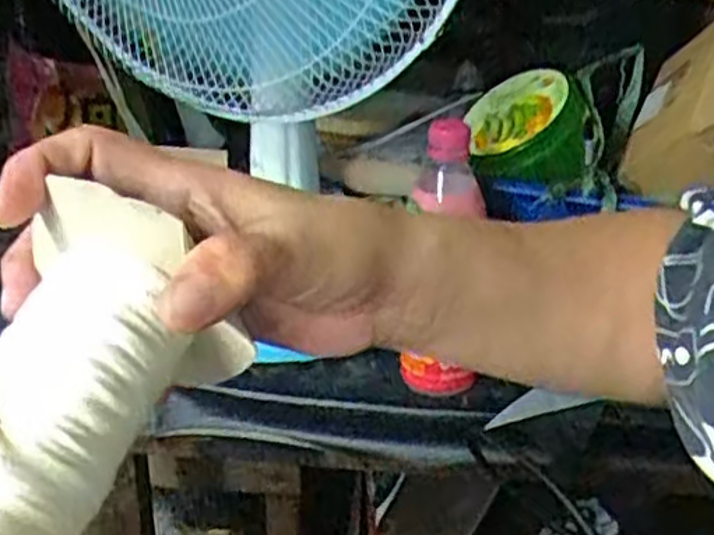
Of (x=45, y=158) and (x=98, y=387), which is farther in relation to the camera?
(x=45, y=158)

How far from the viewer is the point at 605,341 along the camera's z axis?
382mm

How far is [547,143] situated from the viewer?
0.666m

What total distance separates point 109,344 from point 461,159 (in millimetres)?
421

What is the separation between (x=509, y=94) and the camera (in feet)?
2.333

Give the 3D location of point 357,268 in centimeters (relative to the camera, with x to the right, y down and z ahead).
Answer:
(0.0, 0.0, 29.0)

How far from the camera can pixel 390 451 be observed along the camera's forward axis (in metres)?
0.692

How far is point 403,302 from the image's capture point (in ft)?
1.038

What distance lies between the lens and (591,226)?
396 millimetres

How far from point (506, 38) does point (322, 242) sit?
66.5cm

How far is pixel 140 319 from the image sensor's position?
256mm

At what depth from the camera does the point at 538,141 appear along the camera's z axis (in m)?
0.665

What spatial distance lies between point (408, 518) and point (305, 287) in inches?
30.34

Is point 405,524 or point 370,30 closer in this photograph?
point 370,30

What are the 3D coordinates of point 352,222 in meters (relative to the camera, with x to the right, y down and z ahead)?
(-0.001, -0.015, 0.304)

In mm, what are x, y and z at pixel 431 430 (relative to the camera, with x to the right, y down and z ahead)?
(58, 129, 686)

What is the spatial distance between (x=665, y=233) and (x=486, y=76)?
541 mm

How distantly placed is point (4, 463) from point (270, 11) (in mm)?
448

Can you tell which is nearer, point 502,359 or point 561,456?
point 502,359

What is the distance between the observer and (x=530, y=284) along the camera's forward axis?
1.153ft

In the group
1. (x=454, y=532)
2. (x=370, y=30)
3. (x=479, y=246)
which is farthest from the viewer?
(x=454, y=532)

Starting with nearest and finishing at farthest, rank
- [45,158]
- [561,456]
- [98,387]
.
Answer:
[98,387] → [45,158] → [561,456]

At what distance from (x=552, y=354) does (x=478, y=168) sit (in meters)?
0.303
